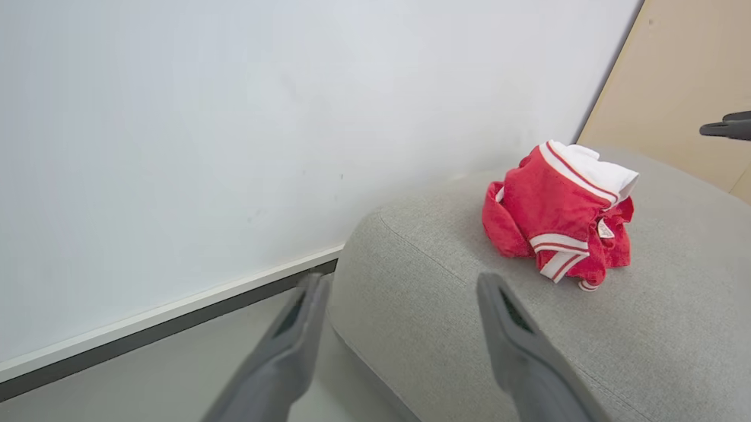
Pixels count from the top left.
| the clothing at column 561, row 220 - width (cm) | 16.6 |
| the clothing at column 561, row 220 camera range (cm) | 39.7 |
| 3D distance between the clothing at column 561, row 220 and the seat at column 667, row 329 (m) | 0.182 |
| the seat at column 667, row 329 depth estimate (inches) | 16.4 |
